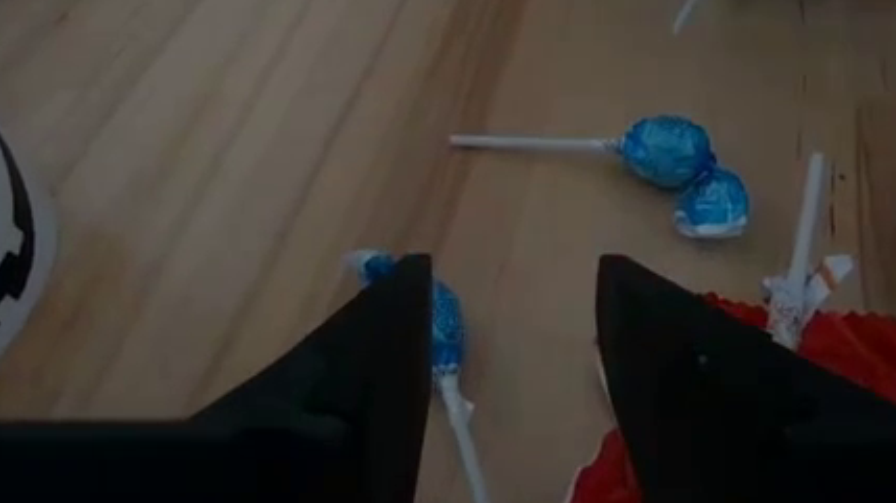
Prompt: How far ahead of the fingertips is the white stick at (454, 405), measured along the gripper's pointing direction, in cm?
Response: 3.5 cm along the approach axis.

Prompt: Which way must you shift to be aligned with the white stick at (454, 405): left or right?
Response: left

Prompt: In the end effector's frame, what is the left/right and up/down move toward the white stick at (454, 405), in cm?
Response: The gripper should go 1.2 cm to the left and 5.1 cm down.

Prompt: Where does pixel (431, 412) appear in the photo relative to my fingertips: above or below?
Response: Pixel (431, 412) appears below the fingertips in the photo.

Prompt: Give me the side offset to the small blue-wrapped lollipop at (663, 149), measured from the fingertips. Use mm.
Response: Looks like 44 mm to the right.

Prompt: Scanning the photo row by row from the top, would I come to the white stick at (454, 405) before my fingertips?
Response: No.

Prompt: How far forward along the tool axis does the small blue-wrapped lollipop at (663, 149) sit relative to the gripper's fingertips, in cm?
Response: Approx. 7.9 cm.

